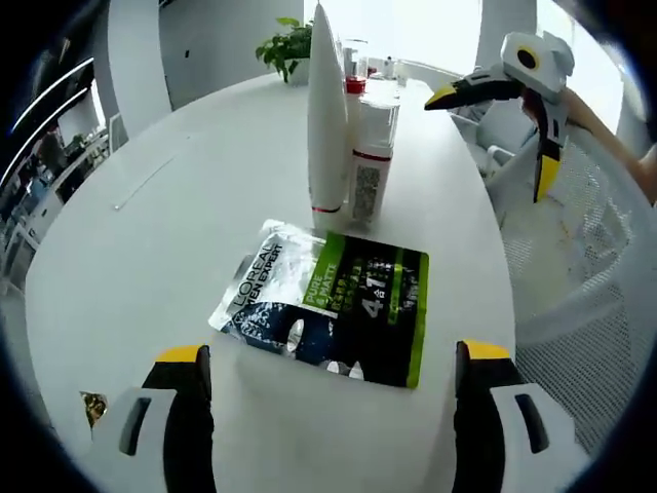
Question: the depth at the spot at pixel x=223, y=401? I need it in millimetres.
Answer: From the viewpoint of this photo, the spot at pixel x=223, y=401 is 109 mm away.

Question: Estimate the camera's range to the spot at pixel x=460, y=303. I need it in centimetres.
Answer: Looking through the camera, the spot at pixel x=460, y=303 is about 16.1 cm away.

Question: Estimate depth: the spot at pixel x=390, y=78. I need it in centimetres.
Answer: From where the picture was taken, the spot at pixel x=390, y=78 is about 102.5 cm away.

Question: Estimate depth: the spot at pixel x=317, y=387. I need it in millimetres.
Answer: In this image, the depth of the spot at pixel x=317, y=387 is roughly 123 mm.

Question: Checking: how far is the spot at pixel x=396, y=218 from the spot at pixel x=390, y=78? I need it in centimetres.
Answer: The estimated distance from the spot at pixel x=390, y=78 to the spot at pixel x=396, y=218 is 133.0 cm.

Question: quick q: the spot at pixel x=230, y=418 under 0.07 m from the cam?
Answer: No.

